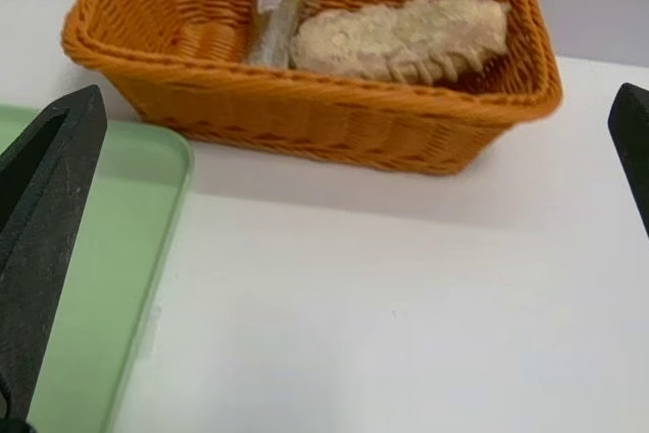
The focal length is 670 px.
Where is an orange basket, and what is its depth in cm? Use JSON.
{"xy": [154, 32], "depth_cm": 49.5}
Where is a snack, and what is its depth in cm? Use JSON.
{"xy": [421, 42], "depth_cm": 44.0}
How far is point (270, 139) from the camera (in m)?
0.436
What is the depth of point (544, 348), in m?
0.358
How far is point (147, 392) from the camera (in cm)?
32.2
